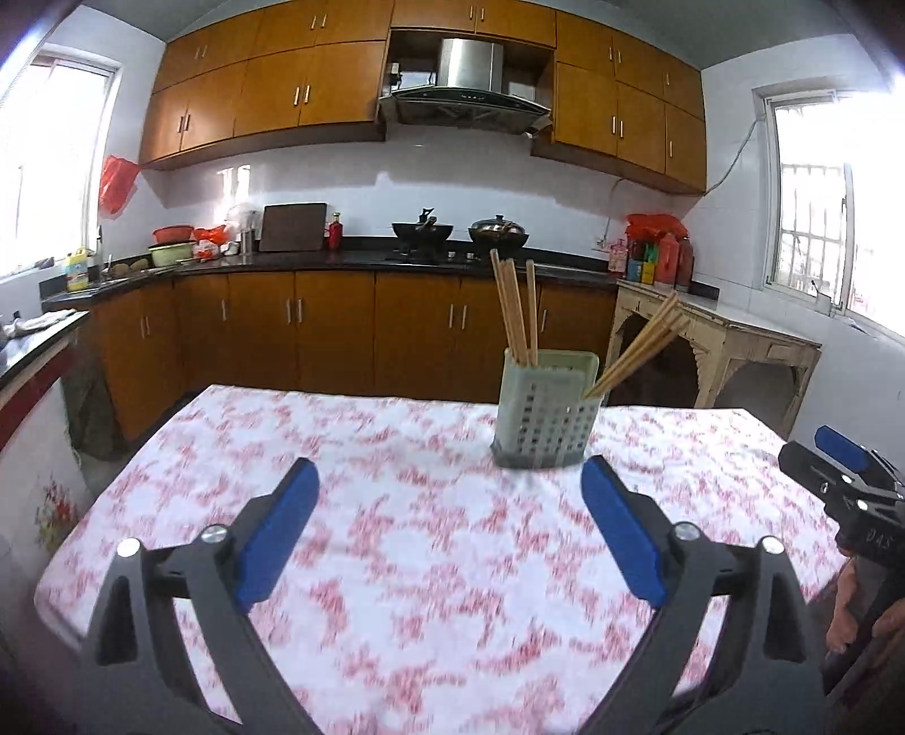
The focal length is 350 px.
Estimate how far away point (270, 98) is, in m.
1.226
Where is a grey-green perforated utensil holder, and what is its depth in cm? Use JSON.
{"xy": [544, 422], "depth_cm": 41.1}
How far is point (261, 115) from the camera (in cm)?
126.4
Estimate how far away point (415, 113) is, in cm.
150.8
